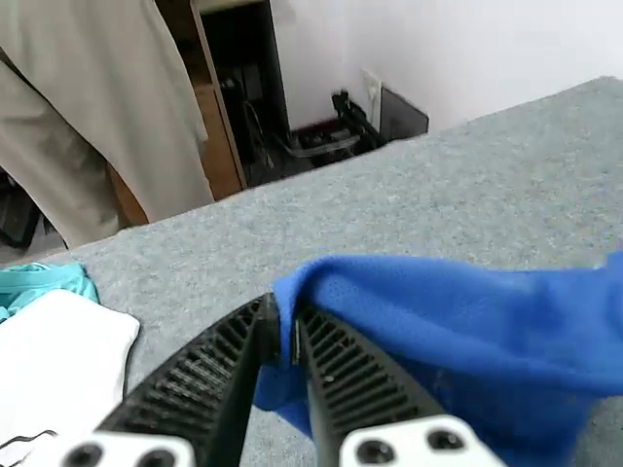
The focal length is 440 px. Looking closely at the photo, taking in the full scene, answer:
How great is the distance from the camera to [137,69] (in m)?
0.794

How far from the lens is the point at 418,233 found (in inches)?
20.31

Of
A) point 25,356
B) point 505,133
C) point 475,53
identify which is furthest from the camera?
point 475,53

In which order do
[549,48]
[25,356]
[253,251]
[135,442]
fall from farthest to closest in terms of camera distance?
[549,48], [253,251], [25,356], [135,442]

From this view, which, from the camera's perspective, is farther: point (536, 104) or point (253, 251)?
point (536, 104)

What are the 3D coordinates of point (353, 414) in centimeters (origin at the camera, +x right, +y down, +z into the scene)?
(1.0, 3.5, 8.4)

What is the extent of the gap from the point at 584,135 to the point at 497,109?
1.278ft

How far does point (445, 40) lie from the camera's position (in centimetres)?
102.4

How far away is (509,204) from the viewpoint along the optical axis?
1.719 feet

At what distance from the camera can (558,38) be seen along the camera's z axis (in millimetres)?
754

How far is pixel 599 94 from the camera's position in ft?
2.131

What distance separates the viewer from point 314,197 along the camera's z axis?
590mm

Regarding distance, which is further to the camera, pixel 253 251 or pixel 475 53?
pixel 475 53

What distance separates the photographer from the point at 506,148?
60.1 cm

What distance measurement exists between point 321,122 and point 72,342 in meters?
1.411

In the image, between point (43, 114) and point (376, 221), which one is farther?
point (43, 114)

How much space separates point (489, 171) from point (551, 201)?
86 mm

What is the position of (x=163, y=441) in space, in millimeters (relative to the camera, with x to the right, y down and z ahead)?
(-22, 34, 72)

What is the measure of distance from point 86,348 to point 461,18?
0.945 m

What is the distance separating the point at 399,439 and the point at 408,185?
0.532 metres

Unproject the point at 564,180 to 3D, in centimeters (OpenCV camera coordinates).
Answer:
(31.9, -5.8, 53.7)

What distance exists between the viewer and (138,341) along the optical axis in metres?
0.466

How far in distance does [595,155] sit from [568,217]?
12.5 centimetres
